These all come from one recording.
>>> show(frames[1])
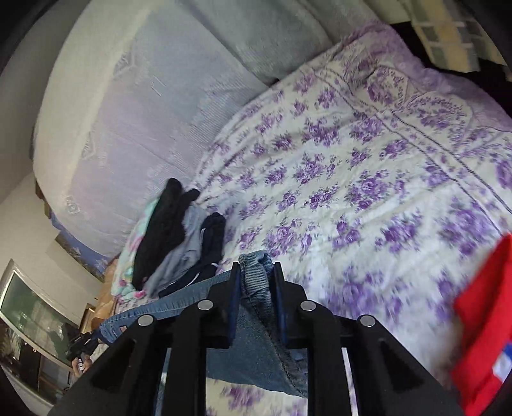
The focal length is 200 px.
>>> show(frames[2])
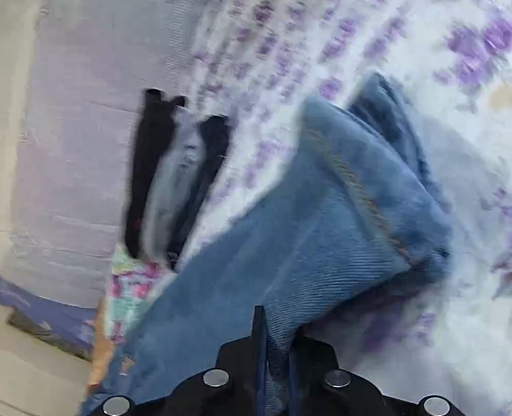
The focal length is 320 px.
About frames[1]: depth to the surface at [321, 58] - 386 mm
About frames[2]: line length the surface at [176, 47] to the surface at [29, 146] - 630 mm
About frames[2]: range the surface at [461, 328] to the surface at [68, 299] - 1629 mm
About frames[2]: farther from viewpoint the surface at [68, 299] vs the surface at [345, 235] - the surface at [68, 299]
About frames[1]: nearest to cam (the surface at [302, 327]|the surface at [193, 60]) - the surface at [302, 327]
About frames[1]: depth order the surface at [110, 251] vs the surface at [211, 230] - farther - the surface at [110, 251]
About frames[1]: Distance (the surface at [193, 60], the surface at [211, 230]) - 497 mm
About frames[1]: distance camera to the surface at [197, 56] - 407 mm
